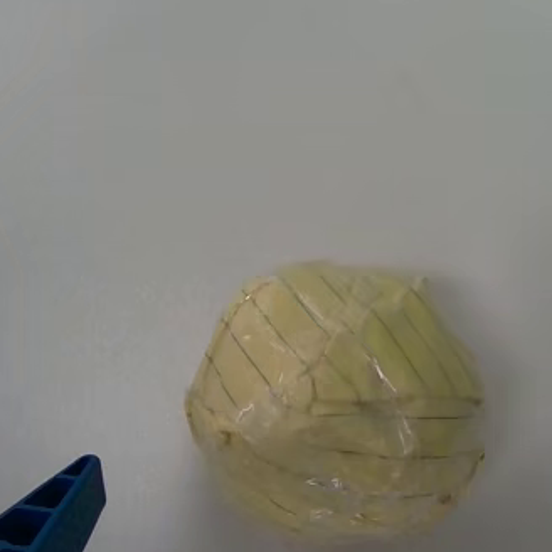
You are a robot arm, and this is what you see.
- I'd like to know the width of the pale-yellow wrinkly trash.
A. 6.4 cm B. 4.2 cm
- A. 6.4 cm
- What distance separates the pale-yellow wrinkly trash from the camera?
A. 7.1 cm B. 2.2 cm C. 4.0 cm D. 12.5 cm
- D. 12.5 cm
